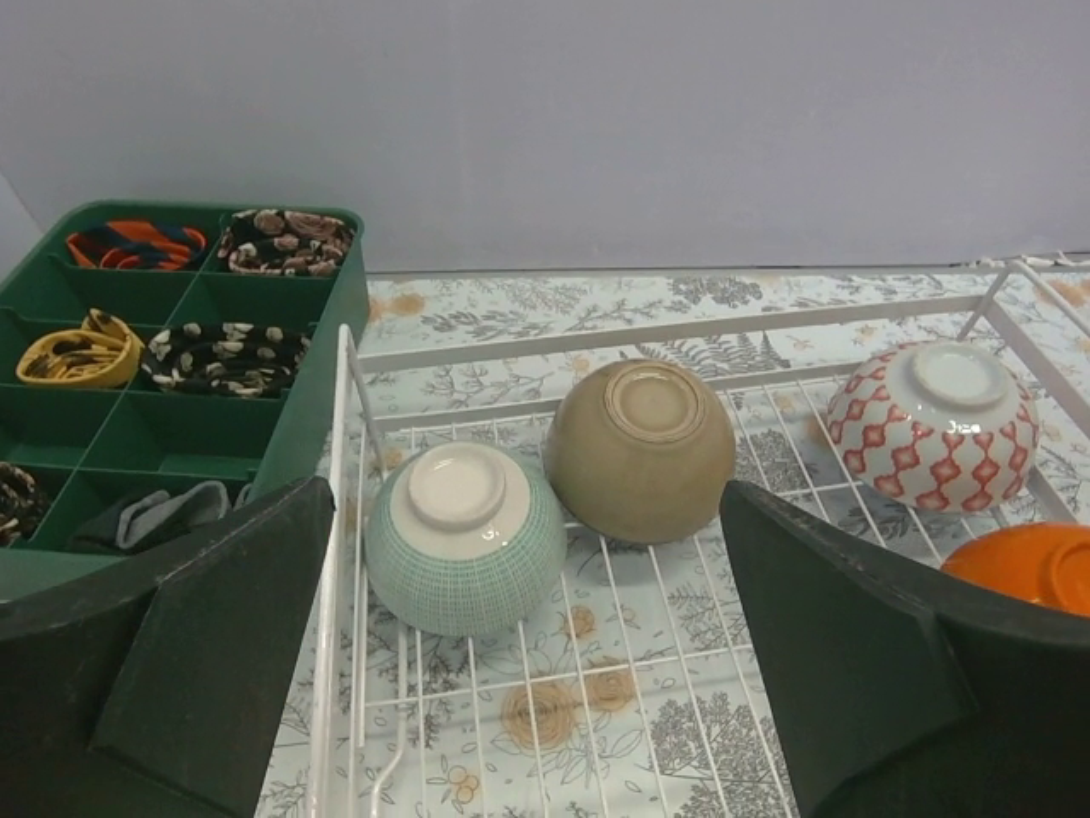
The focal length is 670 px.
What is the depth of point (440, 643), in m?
0.381
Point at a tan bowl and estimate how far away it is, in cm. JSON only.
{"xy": [641, 435], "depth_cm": 34.2}
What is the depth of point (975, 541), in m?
0.350
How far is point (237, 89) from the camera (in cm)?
49.8
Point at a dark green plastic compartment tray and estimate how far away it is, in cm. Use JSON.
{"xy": [142, 452], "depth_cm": 42.8}
